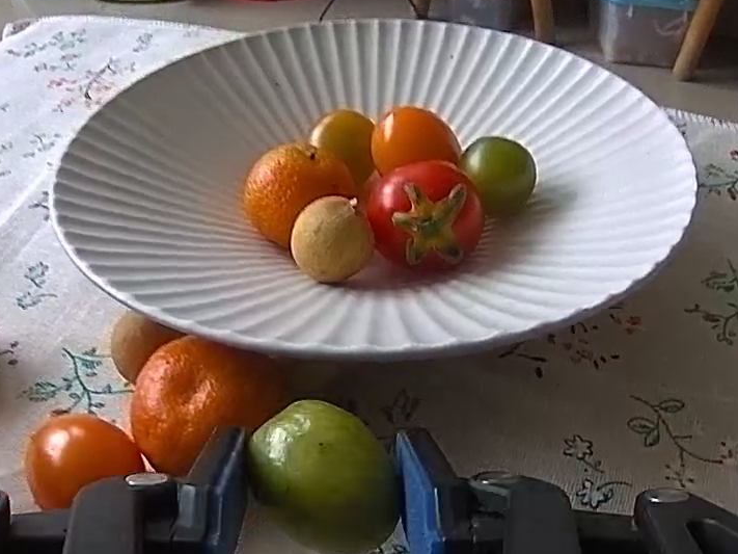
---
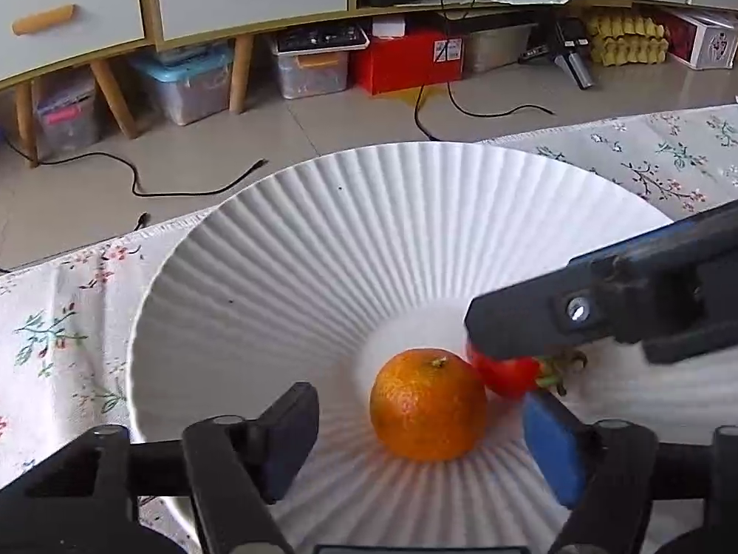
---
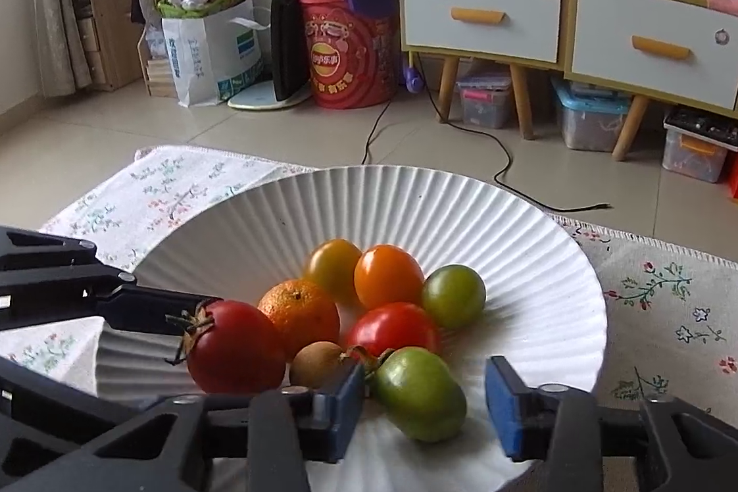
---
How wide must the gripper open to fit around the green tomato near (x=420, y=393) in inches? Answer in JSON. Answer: {"answer_in": 0.9}
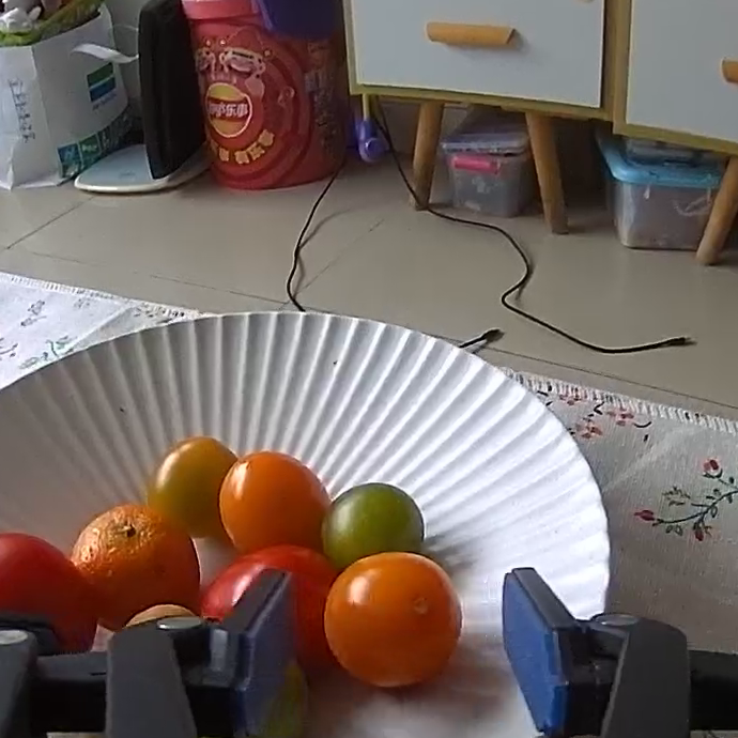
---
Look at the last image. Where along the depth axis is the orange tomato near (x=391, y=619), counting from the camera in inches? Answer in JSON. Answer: {"answer_in": 5.9}
